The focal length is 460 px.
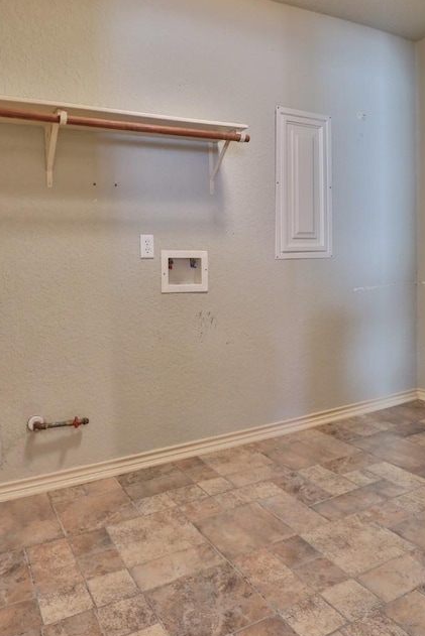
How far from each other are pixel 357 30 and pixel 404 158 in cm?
88

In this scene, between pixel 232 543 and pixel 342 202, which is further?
pixel 342 202

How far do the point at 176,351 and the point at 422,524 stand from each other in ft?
4.20

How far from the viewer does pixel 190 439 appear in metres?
2.48

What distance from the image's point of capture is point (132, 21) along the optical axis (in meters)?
2.08

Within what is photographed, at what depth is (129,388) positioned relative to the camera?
2.28m

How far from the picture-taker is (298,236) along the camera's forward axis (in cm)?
271

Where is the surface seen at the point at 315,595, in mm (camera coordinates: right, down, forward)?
(312, 846, 1496)

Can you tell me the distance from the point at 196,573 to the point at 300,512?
1.83ft

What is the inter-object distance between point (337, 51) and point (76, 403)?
254cm

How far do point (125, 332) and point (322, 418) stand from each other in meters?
1.41

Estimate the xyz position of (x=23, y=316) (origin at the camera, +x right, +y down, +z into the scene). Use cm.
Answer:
(-84, -1, 199)

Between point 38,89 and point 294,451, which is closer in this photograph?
point 38,89

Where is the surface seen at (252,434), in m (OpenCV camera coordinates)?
(0.22, 0.65, 2.67)

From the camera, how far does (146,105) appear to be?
2.16m

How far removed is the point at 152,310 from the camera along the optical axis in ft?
7.54

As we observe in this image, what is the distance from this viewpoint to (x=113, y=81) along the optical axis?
6.78ft

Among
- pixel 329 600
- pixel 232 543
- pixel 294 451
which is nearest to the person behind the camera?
pixel 329 600

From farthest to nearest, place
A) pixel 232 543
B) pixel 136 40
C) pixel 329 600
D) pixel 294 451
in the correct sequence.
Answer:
pixel 294 451 → pixel 136 40 → pixel 232 543 → pixel 329 600

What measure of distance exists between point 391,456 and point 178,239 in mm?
1574

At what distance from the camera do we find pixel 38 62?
1902 millimetres

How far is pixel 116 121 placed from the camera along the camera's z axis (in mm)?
1963
